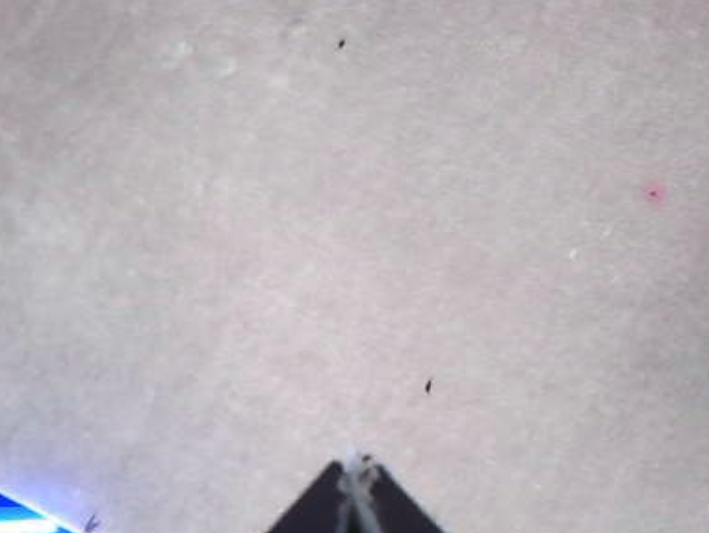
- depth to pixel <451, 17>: 0.40 m
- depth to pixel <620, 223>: 0.38 m
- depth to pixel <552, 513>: 0.36 m
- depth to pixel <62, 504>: 0.37 m
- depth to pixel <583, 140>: 0.38 m
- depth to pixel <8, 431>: 0.38 m
